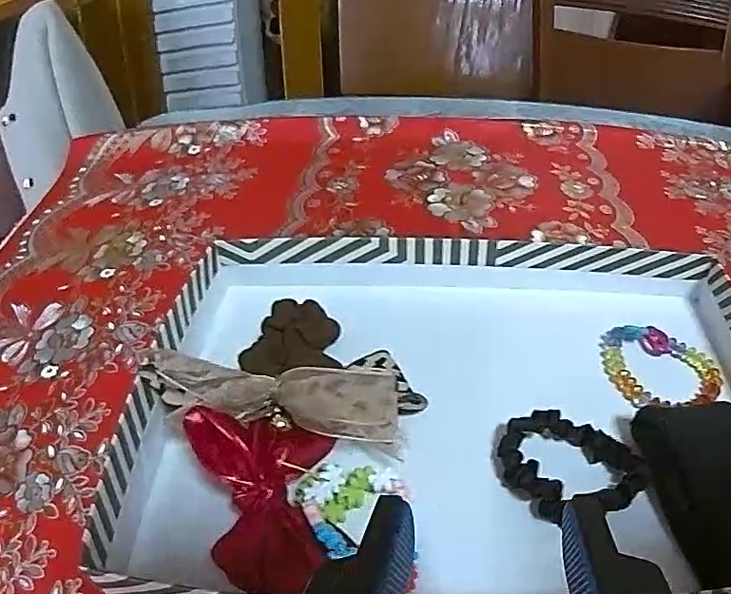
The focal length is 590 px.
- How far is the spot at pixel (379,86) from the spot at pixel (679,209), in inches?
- 28.8 inches.
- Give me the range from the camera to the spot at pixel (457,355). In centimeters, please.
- 32.3 centimeters.
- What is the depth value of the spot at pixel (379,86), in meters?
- 1.058 meters.
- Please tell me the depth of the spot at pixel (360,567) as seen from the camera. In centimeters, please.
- 9.2 centimeters.
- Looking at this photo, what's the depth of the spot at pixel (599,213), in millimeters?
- 443 millimeters.
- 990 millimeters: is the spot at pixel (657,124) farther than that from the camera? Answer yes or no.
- No.
